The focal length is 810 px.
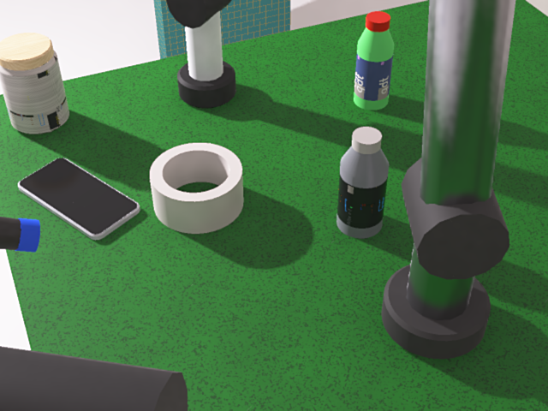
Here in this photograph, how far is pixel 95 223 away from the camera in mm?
908

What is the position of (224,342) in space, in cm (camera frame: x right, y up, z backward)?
(-4.8, -13.3, -79.3)

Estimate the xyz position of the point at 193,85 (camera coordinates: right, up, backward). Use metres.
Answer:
(-0.106, 0.158, -1.067)

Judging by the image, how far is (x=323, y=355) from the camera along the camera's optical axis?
77.9 centimetres

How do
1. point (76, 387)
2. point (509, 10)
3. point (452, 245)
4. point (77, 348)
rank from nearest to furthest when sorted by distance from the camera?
point (76, 387), point (509, 10), point (452, 245), point (77, 348)

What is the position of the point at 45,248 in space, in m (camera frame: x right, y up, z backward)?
(-0.250, -0.047, -0.890)

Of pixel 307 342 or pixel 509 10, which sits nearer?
pixel 509 10

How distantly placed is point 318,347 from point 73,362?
0.567 m

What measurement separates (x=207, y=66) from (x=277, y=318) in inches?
15.46

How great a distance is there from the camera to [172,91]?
3.669 ft

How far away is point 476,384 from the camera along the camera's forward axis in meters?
0.754

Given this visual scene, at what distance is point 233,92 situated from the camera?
43.11 inches

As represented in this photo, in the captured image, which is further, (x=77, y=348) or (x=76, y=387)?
(x=77, y=348)

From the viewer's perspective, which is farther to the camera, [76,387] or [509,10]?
[509,10]

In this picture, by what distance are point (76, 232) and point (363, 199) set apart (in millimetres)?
321

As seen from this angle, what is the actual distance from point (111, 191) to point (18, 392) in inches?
29.03

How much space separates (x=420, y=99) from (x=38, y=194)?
515mm

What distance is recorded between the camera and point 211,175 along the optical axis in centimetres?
96.4

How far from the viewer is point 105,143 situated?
1.031m

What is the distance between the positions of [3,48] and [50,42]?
0.055 metres

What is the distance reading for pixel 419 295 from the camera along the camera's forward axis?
76.0 cm

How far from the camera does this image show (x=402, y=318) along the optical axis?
0.768m

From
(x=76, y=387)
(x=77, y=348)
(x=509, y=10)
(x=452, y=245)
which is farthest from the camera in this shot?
(x=77, y=348)
